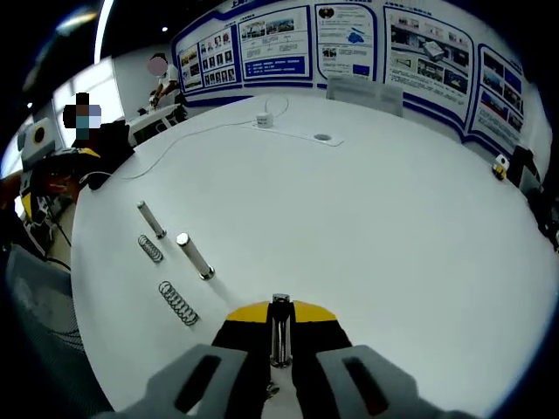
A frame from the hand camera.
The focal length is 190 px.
Given the spot at (160, 257) and the spot at (182, 114), the farther one from the lens is the spot at (182, 114).
The distance from the camera to the spot at (419, 214) is 212 mm.
The real-world distance between the spot at (182, 114) and the spot at (217, 63) is approximately 1255 mm.
The camera sees the spot at (217, 63) at a depth of 2268 mm.
